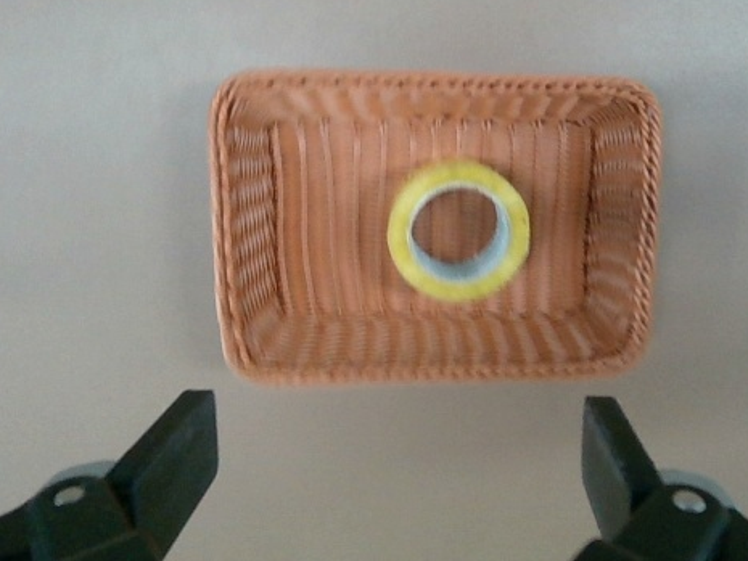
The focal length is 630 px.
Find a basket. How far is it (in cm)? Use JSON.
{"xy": [316, 148], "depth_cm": 52.5}
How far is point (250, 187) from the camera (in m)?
0.498
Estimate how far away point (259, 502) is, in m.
0.572
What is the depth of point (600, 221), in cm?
54.7
